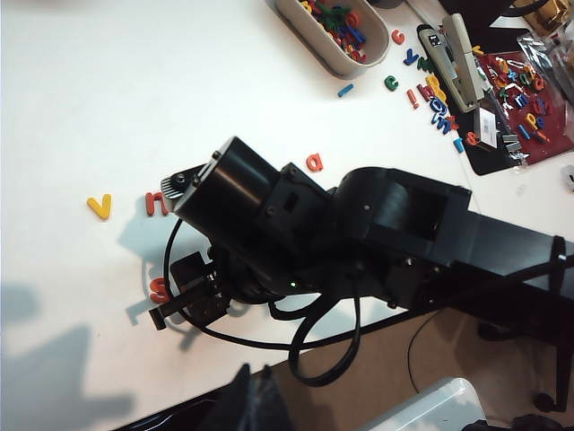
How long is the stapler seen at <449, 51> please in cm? 14 centimetres
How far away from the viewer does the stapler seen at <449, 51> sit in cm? 71 centimetres
